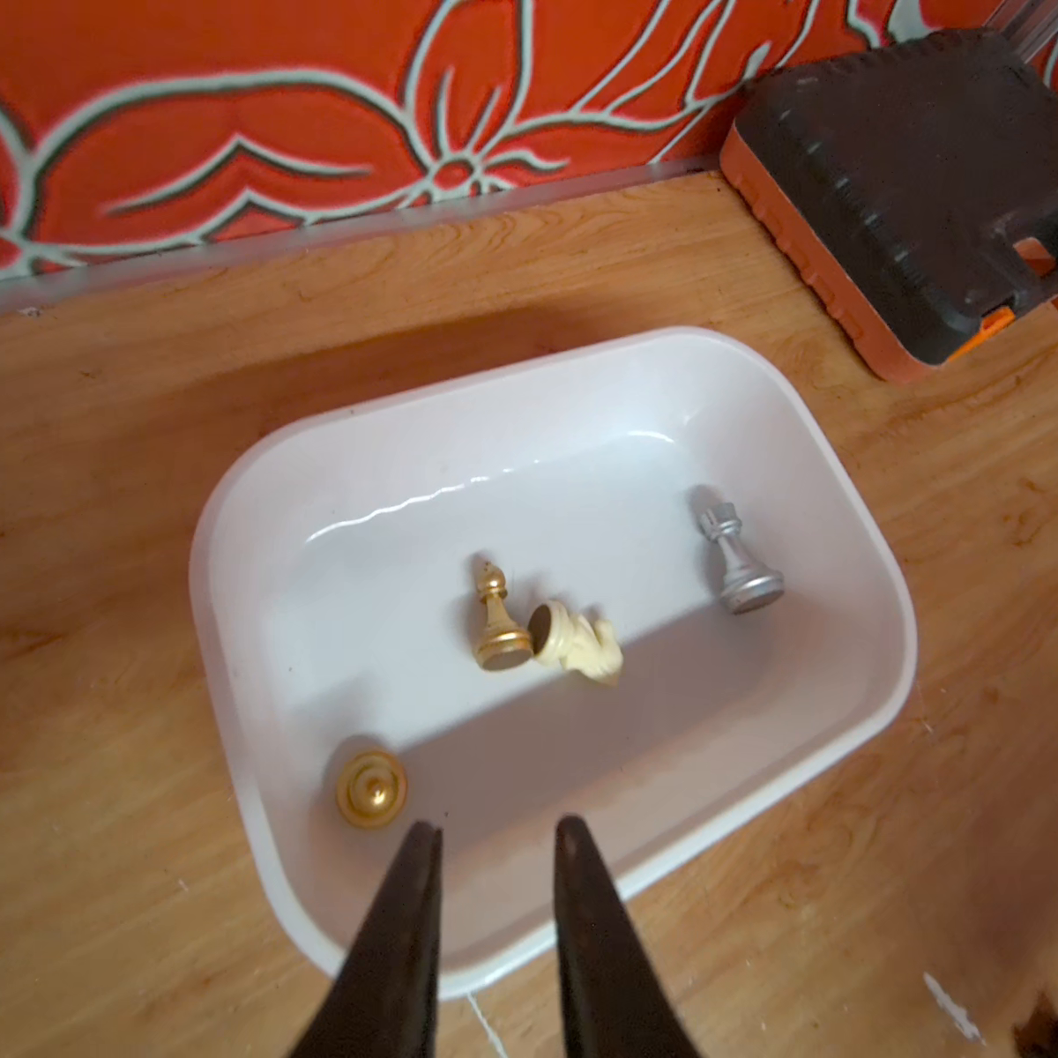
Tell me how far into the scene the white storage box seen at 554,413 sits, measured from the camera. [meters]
Its depth is about 0.261 meters.
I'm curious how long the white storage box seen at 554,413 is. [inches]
Roughly 9.7 inches at its longest.
